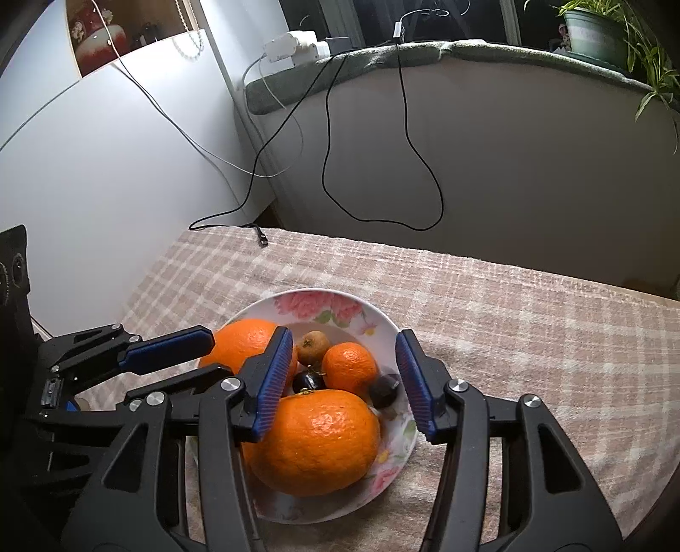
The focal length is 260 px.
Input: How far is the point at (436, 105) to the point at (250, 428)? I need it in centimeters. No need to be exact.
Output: 46 centimeters
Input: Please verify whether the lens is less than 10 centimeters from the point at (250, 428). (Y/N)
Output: Y
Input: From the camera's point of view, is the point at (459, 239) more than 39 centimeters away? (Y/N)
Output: Y
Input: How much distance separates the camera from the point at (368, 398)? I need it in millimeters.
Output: 150 millimeters
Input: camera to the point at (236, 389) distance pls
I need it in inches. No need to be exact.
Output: 3 inches
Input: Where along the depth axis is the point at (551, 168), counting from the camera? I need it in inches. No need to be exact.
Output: 13 inches
